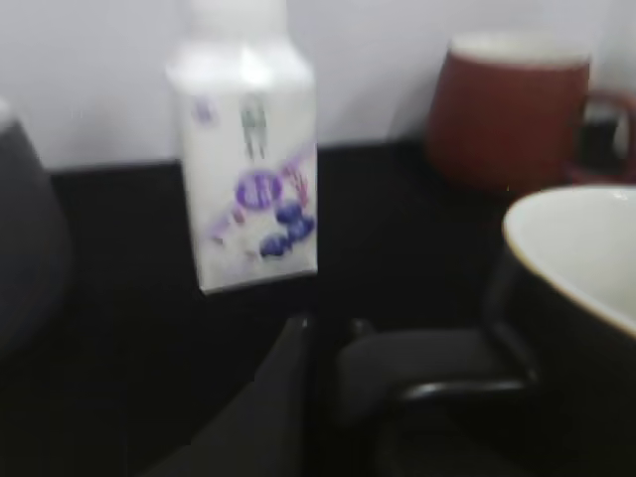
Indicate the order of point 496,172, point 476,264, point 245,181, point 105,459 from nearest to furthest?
point 105,459 → point 245,181 → point 476,264 → point 496,172

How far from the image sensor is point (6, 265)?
0.542 ft

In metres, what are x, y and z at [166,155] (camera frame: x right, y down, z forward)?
(-0.104, -0.046, 0.337)

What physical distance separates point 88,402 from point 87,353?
0.081 feet

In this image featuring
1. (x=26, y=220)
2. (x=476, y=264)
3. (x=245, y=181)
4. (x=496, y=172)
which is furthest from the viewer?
(x=496, y=172)

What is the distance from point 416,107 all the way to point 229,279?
22.5 cm

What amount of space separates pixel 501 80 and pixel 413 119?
4.33 inches

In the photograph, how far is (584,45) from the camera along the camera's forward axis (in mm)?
390

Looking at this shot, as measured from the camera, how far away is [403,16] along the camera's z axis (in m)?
0.337

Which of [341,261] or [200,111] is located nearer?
[200,111]

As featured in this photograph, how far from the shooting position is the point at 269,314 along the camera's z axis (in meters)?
0.201

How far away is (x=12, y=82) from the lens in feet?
0.958

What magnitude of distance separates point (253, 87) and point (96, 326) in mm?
111

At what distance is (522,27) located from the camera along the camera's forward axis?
0.367 metres

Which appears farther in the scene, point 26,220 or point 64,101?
point 64,101

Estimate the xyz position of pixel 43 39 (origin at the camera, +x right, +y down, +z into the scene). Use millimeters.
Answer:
(-159, -106, 285)

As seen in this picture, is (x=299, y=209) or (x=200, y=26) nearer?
(x=200, y=26)

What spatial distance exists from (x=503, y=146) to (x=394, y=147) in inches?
4.06

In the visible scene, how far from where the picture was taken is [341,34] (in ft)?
1.086

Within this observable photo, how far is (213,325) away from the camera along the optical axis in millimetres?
195

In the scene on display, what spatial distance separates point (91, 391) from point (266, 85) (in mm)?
123

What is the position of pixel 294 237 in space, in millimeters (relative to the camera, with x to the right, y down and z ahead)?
(-10, 7, 216)

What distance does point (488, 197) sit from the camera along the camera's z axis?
29.3 cm
